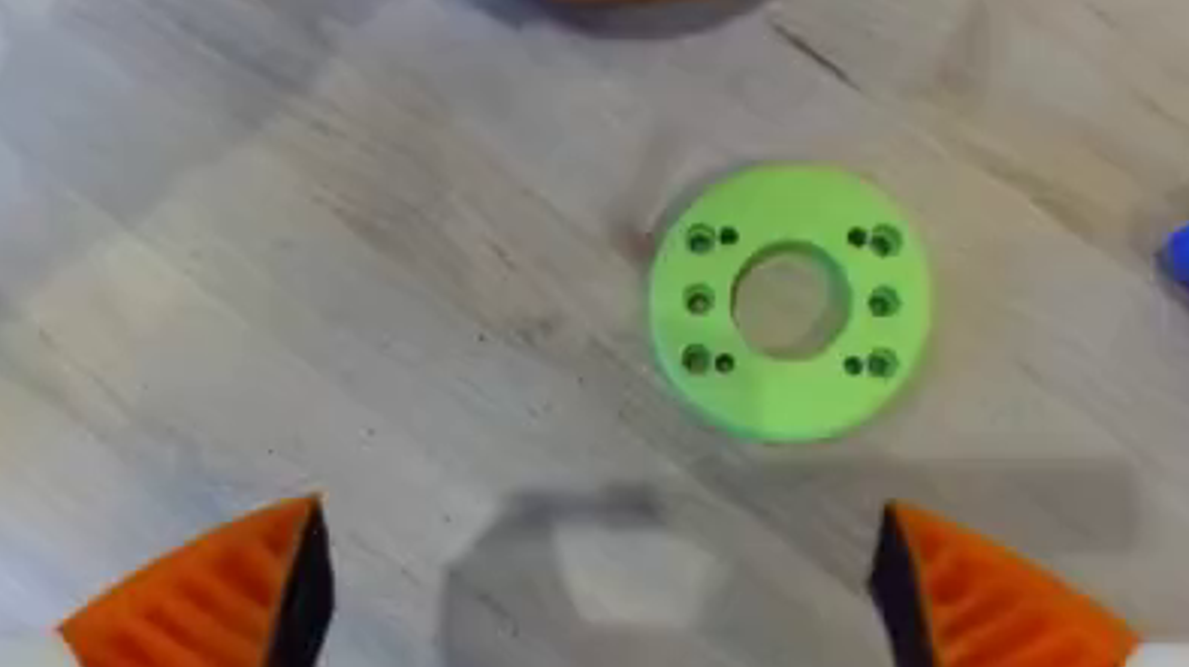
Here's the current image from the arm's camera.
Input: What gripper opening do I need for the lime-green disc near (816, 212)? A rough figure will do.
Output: About 9cm.
